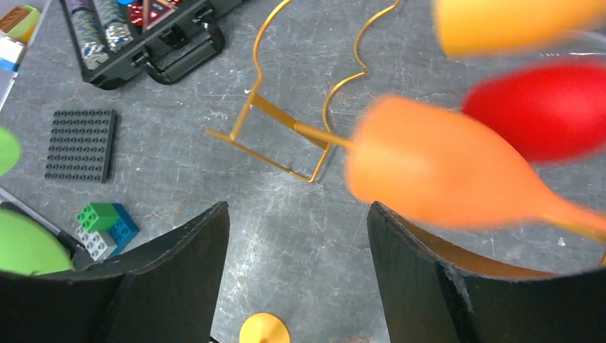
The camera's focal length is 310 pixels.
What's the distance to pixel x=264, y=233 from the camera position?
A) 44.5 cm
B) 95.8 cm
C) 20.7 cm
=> A
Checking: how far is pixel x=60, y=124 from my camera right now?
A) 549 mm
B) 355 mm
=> A
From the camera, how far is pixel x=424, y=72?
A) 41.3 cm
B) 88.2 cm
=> A
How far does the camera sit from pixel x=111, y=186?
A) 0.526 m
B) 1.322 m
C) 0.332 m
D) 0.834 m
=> A
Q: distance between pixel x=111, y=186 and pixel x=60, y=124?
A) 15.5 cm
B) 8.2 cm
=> A
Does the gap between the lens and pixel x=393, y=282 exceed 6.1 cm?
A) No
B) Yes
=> B
